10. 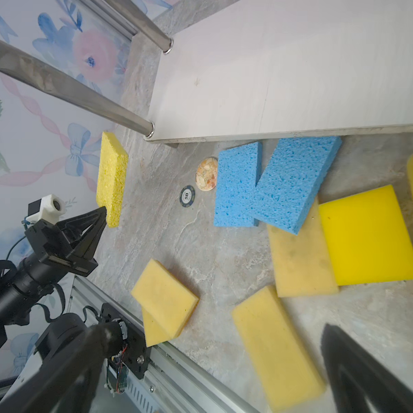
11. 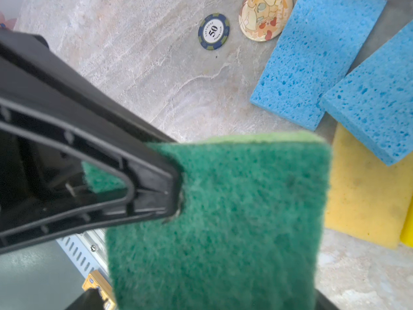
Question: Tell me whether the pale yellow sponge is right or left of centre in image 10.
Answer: right

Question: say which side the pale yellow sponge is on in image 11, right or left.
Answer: right

